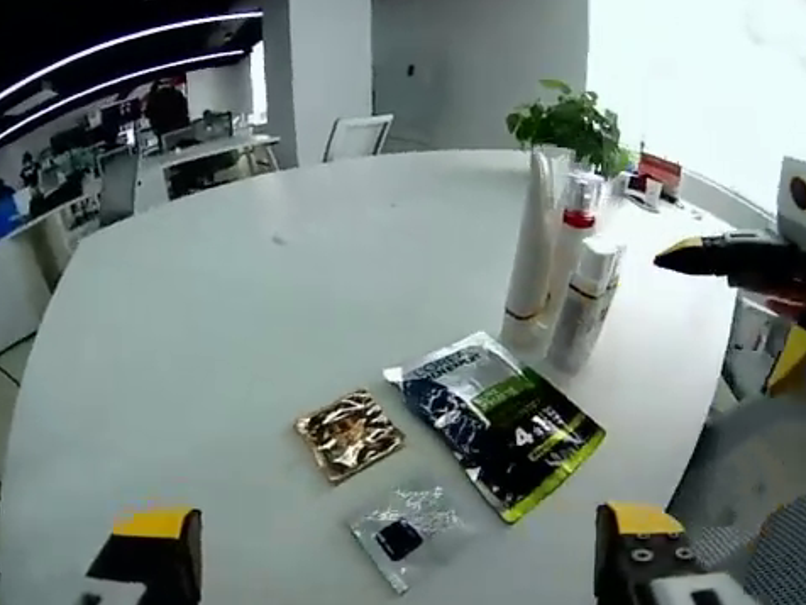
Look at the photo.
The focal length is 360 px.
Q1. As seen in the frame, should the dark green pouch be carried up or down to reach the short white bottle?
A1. Up

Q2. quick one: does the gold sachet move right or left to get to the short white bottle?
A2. Right

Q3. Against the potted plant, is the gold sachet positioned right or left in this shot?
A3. Left

